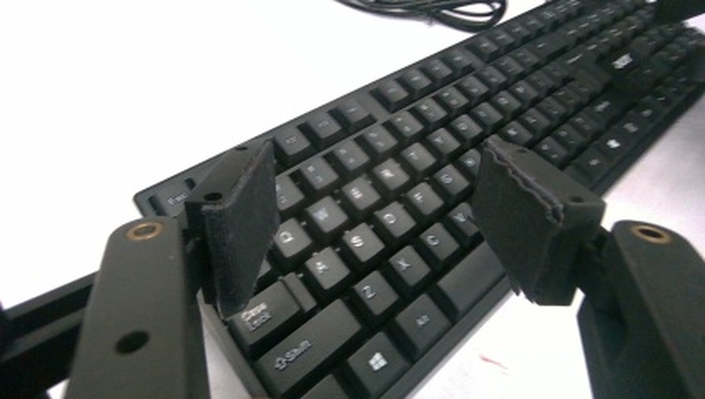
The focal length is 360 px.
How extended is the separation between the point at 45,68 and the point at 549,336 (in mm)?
292

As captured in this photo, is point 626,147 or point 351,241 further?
point 626,147

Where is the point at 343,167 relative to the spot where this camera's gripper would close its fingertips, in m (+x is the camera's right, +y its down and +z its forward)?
(-0.009, -0.011, 0.061)

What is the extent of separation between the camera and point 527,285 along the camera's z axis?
0.288 feet

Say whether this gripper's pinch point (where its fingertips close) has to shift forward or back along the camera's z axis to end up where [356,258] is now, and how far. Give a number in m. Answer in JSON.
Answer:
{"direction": "forward", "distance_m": 0.040}

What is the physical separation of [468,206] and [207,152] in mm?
133

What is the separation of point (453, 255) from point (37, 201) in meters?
0.18

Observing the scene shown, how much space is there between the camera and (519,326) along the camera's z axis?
0.16m

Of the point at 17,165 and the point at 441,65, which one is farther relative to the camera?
the point at 441,65

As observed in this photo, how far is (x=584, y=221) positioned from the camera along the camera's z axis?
77mm

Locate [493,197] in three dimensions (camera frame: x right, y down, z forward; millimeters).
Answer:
(40, -1, 102)

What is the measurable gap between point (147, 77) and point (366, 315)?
180 mm

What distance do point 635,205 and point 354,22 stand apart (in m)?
0.22

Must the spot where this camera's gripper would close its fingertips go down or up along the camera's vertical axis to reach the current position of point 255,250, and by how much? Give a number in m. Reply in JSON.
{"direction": "down", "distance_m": 0.018}

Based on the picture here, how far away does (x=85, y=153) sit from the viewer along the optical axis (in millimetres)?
173

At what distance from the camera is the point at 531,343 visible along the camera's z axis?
16.1cm

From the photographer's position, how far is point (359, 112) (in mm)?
188

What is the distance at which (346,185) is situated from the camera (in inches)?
6.44

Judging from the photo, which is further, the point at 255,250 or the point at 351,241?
the point at 351,241

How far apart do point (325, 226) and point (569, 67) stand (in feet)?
0.68

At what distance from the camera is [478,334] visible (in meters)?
0.16

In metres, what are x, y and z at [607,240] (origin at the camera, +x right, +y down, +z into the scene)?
(0.052, 0.008, 0.073)

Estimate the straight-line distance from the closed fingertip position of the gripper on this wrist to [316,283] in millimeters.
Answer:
53

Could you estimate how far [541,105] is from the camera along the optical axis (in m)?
0.22

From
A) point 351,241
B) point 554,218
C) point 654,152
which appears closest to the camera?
point 554,218

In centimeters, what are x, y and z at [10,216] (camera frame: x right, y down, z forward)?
(-14.5, 0.7, 15.2)

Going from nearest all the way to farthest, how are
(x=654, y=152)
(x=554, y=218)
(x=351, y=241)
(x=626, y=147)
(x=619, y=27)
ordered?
(x=554, y=218) → (x=351, y=241) → (x=626, y=147) → (x=654, y=152) → (x=619, y=27)
